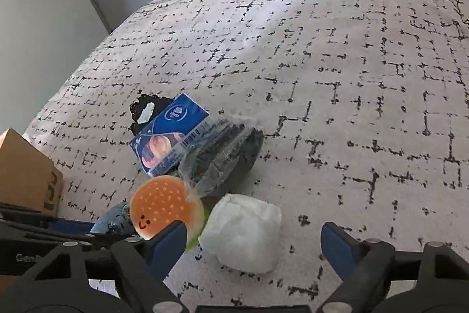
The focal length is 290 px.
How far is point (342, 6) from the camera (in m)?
0.35
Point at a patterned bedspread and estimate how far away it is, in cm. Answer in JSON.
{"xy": [392, 93], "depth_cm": 22.3}
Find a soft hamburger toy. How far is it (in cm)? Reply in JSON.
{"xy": [164, 200], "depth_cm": 18.6}
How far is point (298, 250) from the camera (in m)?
0.17
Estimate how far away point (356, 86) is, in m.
0.24
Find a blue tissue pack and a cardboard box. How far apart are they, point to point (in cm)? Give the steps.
Blue tissue pack: at (160, 146), depth ≈ 23.2 cm
Cardboard box: at (11, 172), depth ≈ 21.6 cm
Gap in the image plane ≈ 17.0 cm
Depth gap = 23.2 - 21.6 = 1.6 cm
Distance = √(gap in the image plane² + depth gap²) = √(17.0² + 1.6²) = 17.1 cm
